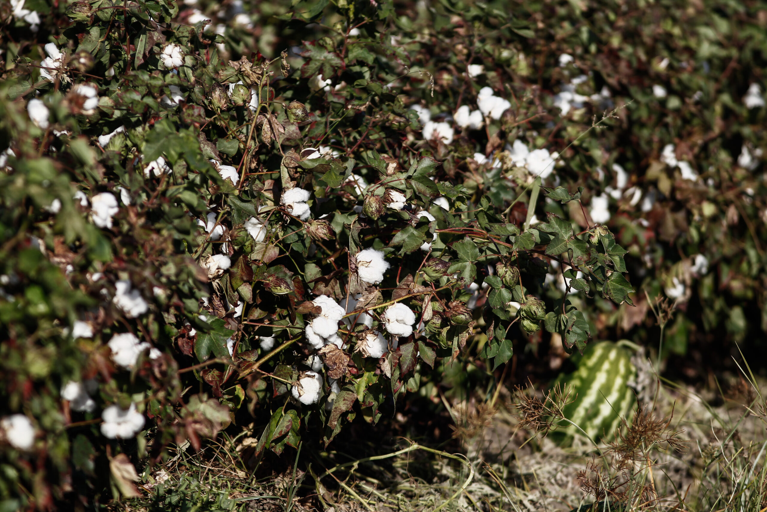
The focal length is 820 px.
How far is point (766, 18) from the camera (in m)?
2.083
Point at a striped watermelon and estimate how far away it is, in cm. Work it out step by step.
Pixel: (600, 390)
Opposite edges: (588, 434), (614, 343)
Size in pixels = √((614 - 588)² + (434 - 343)²) = 95 px
Real size ≈ 19.5 cm
Distance = focal length · real size / size in pixels = 820 · 19.5 / 95 = 168.3 cm
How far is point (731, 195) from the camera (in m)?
1.814
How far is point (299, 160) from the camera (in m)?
1.262
